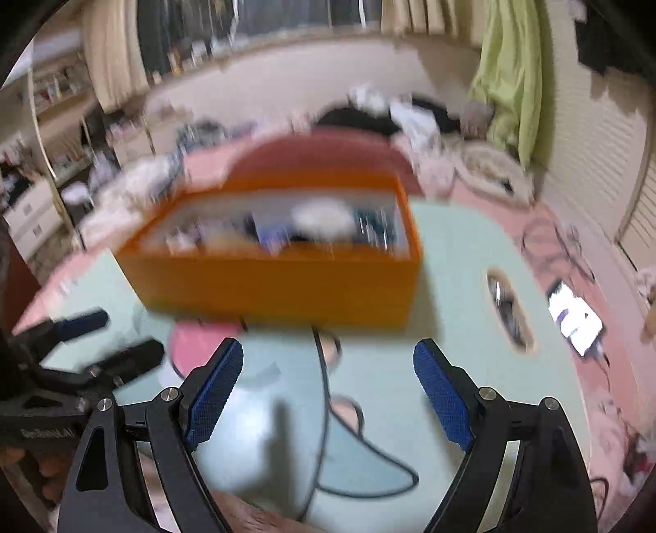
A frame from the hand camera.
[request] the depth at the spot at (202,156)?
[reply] Roughly 116.6 centimeters
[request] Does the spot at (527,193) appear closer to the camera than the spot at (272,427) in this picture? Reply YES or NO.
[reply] NO
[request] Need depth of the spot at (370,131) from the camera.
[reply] Roughly 88.9 centimeters
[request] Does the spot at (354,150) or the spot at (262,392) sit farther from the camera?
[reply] The spot at (354,150)
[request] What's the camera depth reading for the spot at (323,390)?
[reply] Roughly 13.7 centimeters
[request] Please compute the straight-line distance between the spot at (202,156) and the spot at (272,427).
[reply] Roughly 144.4 centimeters
